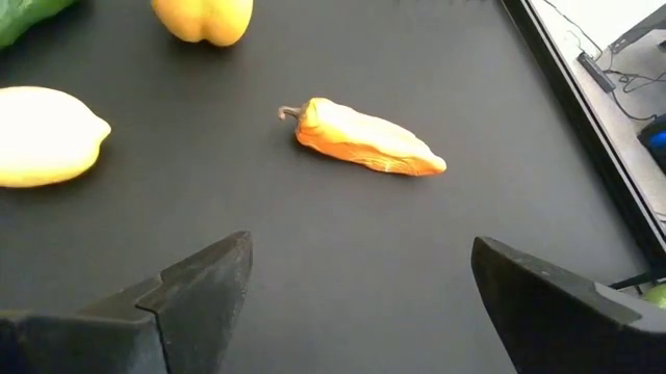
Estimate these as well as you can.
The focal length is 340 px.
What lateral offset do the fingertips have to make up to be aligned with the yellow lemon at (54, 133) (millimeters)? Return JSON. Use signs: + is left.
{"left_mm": 162}
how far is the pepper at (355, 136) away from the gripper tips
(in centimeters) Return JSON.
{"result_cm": 15.4}
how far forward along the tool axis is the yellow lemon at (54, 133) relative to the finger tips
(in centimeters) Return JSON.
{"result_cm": 8.2}
